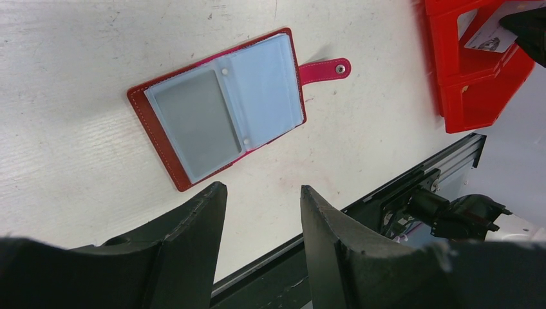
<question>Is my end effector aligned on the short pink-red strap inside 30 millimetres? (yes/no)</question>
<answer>no</answer>
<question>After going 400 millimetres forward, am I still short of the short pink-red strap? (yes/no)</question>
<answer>no</answer>
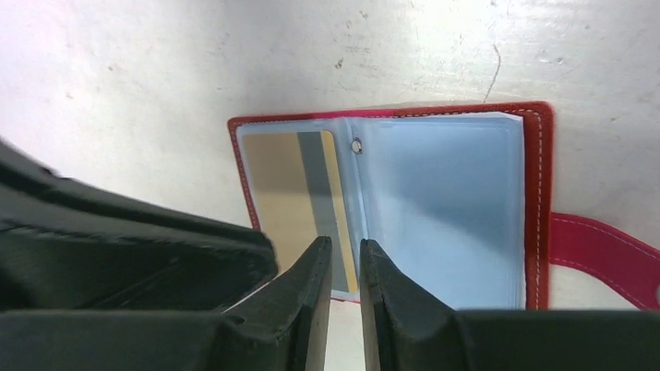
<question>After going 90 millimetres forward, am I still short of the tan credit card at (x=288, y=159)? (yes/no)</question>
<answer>no</answer>
